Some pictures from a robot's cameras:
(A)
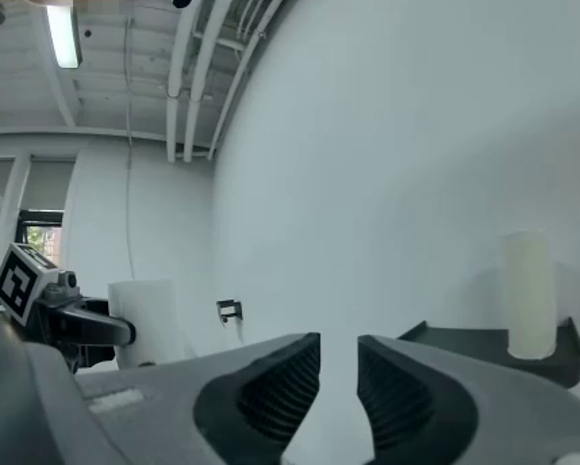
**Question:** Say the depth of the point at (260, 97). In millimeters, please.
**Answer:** 973

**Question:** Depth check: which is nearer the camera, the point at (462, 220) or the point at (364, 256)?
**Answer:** point at (462, 220)

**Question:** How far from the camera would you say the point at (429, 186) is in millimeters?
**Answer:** 220

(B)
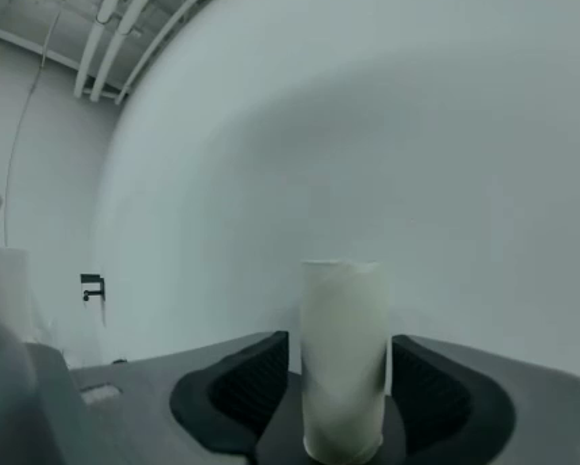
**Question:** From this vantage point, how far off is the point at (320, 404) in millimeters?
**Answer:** 95

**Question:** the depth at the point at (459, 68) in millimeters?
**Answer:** 97

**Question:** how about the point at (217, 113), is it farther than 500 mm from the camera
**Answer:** Nope.

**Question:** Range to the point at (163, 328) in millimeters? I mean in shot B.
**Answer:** 316

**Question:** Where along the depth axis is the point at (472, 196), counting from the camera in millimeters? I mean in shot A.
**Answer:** 170

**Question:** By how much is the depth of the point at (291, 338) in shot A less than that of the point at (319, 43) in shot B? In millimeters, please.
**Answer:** 84

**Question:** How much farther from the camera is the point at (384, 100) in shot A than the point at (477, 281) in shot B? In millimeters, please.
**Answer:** 198

